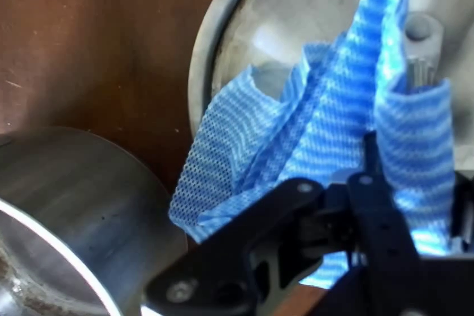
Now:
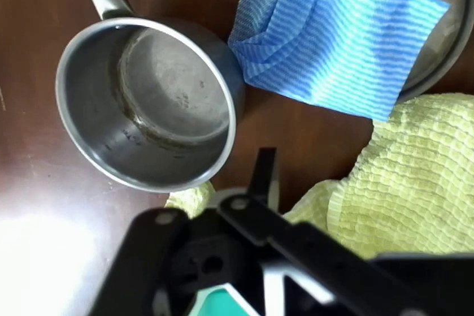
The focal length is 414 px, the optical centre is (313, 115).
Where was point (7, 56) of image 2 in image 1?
out of view
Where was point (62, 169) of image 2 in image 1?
out of view
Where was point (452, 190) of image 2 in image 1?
out of view
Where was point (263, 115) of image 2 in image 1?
hidden
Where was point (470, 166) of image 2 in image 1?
out of view
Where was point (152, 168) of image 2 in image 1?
out of view
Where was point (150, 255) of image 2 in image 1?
on the gripper
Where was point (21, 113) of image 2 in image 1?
out of view
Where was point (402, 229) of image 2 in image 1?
out of view
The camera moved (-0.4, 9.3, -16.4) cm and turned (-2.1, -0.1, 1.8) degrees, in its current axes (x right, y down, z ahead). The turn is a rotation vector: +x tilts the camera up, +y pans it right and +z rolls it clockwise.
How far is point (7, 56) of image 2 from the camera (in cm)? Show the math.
Same point in image 1: out of view, so can't triangulate
Depth by eye ≈ 43.3 cm
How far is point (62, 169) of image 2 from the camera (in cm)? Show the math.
Same point in image 1: out of view, so can't triangulate
Depth by eye ≈ 48.1 cm
